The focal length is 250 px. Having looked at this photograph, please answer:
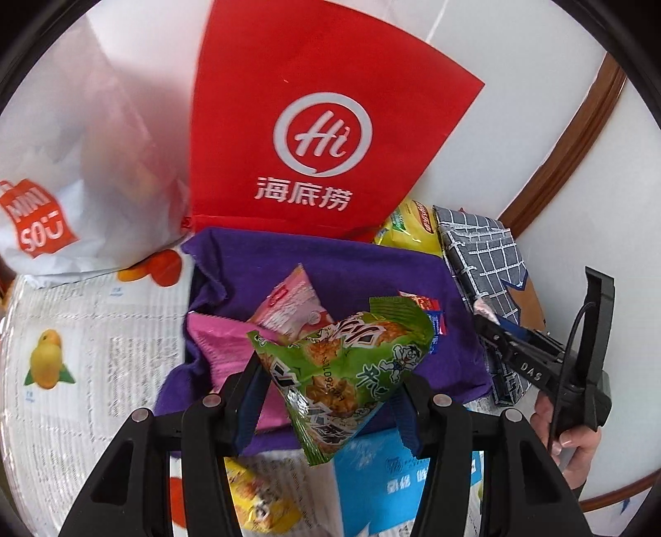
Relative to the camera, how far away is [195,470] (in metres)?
0.04

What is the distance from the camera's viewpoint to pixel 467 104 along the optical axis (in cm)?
15.8

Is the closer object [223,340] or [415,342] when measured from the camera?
[415,342]

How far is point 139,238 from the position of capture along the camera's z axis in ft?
0.66

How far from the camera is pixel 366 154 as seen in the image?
209 mm

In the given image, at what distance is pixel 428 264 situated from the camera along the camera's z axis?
13.50 inches

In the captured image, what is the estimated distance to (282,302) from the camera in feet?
0.68

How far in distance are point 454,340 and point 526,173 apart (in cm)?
48.0

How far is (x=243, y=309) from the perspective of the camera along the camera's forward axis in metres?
0.24

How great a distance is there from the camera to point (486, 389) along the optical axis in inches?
9.80

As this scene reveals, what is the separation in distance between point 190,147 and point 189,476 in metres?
0.22

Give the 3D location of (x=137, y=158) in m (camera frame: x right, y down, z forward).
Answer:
(-0.165, -0.112, 0.155)

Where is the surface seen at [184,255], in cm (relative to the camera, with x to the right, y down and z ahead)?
(-16.0, -3.6, 25.5)

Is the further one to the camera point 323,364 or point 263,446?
point 263,446

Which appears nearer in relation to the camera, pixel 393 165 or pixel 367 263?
pixel 393 165

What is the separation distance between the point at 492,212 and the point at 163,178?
26.80 inches

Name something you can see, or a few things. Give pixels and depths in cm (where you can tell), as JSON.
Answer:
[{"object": "blue box", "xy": [393, 483], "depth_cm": 14.1}, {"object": "green snack packet", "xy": [343, 364], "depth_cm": 8.5}, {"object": "purple cloth basket", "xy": [372, 264], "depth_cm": 32.4}, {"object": "red paper bag", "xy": [314, 124], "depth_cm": 17.6}, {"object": "yellow packet", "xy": [260, 500], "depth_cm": 12.0}, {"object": "white bag", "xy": [62, 186]}]

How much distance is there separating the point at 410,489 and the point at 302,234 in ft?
0.90
